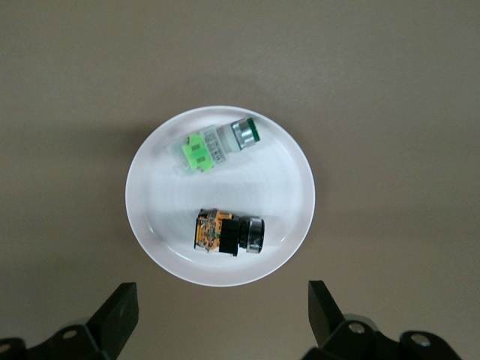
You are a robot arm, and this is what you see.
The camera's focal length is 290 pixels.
Please find the distance between the white plate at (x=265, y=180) and the gripper's fingertips.
=> 14.9 cm
